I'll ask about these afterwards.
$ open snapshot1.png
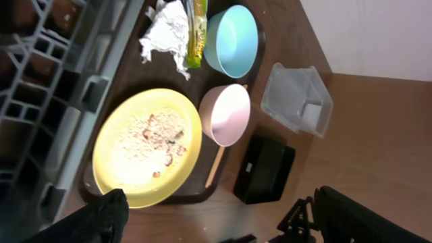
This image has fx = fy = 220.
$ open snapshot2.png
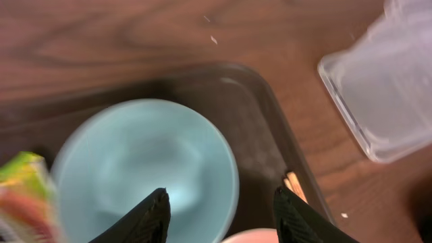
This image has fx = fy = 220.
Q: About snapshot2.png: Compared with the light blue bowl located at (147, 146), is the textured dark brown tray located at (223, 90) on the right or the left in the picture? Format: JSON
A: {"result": "right"}
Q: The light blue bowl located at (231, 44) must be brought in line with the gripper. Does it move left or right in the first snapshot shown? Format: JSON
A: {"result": "left"}
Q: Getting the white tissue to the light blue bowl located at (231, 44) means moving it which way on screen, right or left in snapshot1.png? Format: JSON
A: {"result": "right"}
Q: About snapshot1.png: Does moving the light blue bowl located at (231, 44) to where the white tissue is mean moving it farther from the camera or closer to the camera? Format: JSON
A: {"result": "closer"}
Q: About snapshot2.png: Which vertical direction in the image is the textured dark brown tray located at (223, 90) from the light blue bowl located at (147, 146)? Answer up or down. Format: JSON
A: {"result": "up"}
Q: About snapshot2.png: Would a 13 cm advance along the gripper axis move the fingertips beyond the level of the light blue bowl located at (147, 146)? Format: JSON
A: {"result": true}
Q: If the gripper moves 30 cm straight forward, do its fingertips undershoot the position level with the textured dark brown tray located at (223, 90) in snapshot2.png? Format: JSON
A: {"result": false}
